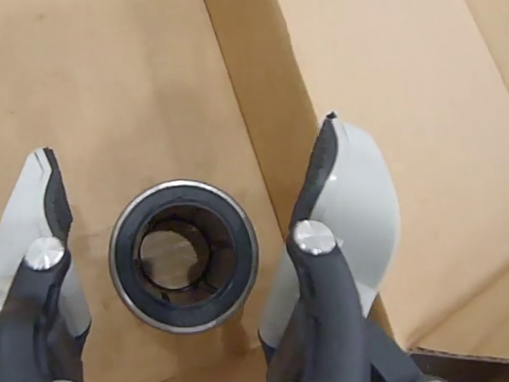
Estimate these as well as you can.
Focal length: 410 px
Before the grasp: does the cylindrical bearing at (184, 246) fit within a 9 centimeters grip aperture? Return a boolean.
true
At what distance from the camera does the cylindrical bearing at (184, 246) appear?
It's about 20.4 centimeters away.
